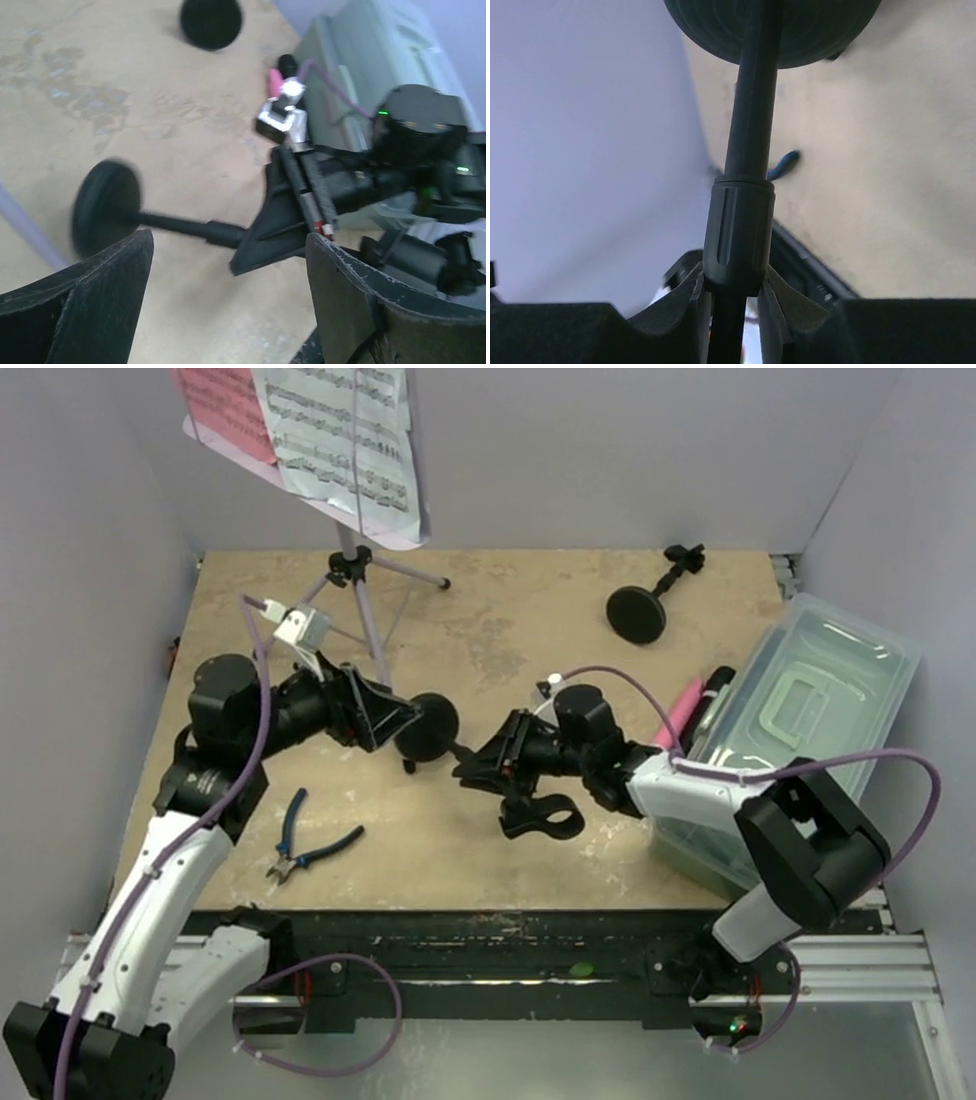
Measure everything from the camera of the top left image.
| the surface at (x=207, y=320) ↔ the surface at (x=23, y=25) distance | 45.7 cm |
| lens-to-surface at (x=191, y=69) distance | 56.2 cm |
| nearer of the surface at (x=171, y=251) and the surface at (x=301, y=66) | The surface at (x=171, y=251) |
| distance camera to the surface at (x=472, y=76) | 64.2 cm |
